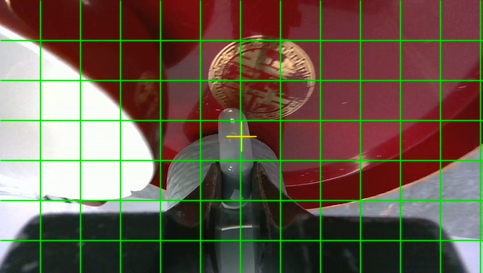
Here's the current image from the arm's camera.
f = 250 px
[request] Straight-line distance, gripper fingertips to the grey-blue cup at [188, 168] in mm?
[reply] ~49 millimetres
